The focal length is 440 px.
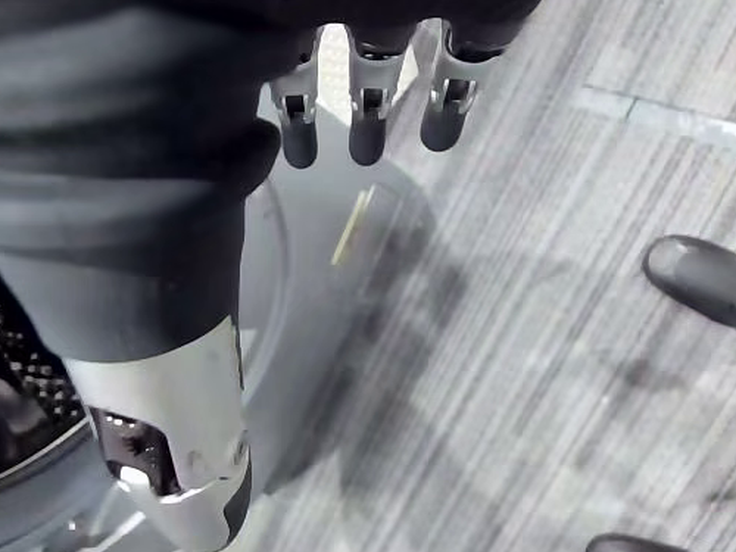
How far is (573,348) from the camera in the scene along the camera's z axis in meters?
0.55

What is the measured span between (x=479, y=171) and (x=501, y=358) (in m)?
0.24

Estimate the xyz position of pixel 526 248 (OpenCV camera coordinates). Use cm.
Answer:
(19.6, -3.6, 57.8)

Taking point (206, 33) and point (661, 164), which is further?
point (661, 164)

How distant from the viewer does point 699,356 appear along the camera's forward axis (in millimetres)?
509

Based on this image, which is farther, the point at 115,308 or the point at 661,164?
the point at 661,164

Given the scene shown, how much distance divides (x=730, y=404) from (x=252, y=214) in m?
0.52

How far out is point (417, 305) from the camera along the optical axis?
2.046ft

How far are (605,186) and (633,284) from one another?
11.8 cm

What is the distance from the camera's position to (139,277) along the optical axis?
0.06m

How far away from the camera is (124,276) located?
5.7 cm

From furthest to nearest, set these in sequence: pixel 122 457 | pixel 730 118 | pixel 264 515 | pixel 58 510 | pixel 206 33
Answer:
pixel 264 515, pixel 730 118, pixel 58 510, pixel 122 457, pixel 206 33

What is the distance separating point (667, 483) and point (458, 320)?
0.27 m

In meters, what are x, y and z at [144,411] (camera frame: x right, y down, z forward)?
(-0.036, 0.022, 0.069)

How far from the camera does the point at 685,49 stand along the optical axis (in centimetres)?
53.1

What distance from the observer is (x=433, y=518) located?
59.4 cm

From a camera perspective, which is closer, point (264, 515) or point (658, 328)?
point (658, 328)

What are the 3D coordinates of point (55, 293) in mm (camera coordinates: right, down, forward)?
(-44, 2, 58)

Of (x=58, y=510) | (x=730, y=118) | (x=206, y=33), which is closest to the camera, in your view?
(x=206, y=33)

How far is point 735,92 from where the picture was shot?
51.2 centimetres

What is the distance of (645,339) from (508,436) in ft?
0.62

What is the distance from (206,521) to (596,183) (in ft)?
1.90

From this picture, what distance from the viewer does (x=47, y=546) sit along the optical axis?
35.4 centimetres
